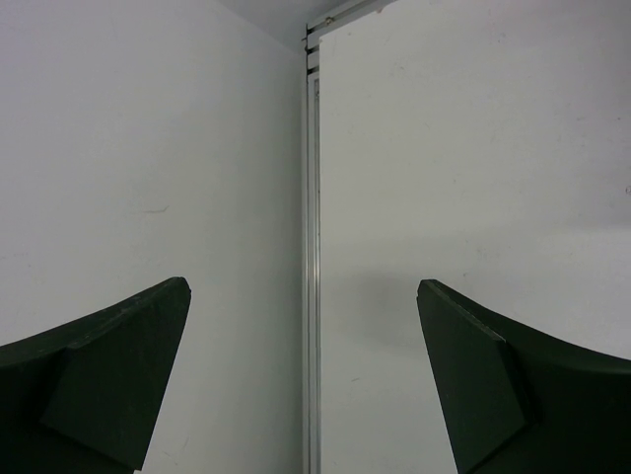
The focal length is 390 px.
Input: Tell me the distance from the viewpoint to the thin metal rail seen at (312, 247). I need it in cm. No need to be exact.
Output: About 50 cm.
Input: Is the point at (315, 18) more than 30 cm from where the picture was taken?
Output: Yes
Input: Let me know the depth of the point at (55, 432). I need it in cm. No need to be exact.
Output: The point at (55, 432) sits about 8 cm away.
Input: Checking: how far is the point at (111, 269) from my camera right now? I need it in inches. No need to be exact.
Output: About 16 in.
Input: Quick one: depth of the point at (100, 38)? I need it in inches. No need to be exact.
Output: The depth is 16 in.
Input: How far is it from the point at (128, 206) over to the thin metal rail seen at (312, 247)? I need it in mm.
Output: Just about 221 mm.
